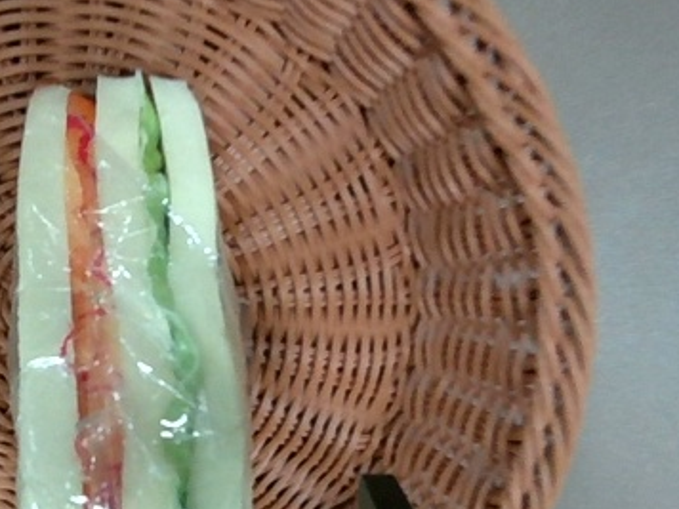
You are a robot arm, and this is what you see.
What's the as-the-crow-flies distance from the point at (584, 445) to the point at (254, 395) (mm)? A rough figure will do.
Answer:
~121 millimeters
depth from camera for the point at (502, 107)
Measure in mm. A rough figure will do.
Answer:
~192 millimeters
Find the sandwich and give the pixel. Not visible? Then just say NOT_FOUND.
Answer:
(128, 418)
